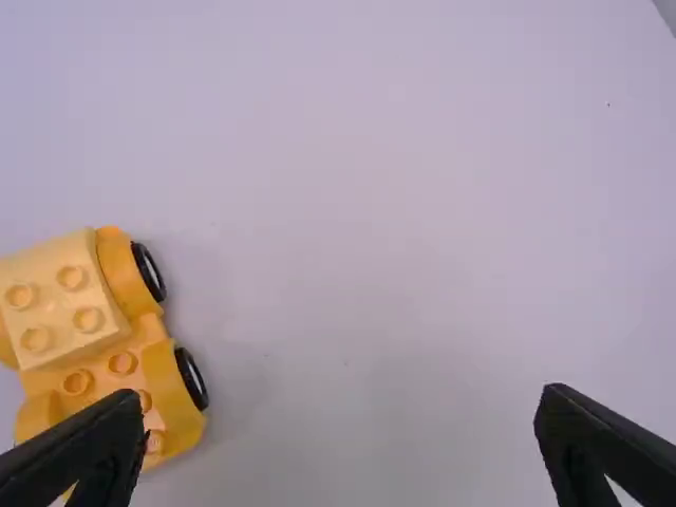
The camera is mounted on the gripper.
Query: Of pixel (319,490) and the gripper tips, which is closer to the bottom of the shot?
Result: Pixel (319,490) is nearer the bottom of the shot than the gripper tips.
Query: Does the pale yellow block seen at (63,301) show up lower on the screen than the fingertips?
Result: No.
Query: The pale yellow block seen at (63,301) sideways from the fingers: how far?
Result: Roughly 9.7 cm to the left for the pale yellow block seen at (63,301).
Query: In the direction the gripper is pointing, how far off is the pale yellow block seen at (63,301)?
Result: I'd say 5.2 cm.
